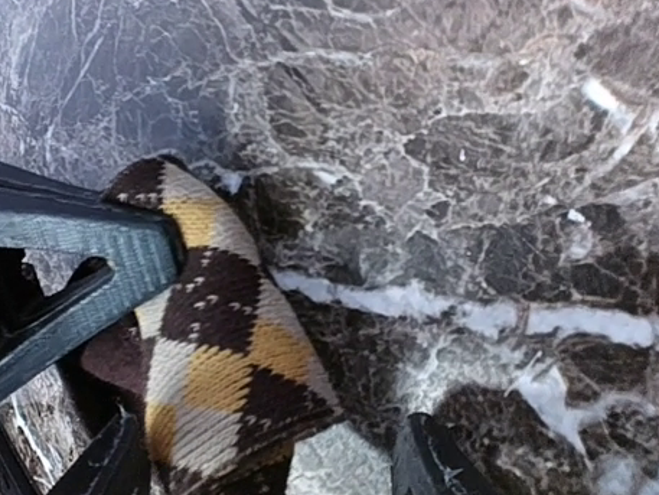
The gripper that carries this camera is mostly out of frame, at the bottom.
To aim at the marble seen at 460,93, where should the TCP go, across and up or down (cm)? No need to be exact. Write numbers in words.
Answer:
right by four centimetres, up by seven centimetres
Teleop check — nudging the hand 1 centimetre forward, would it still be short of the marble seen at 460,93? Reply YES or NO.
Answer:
YES
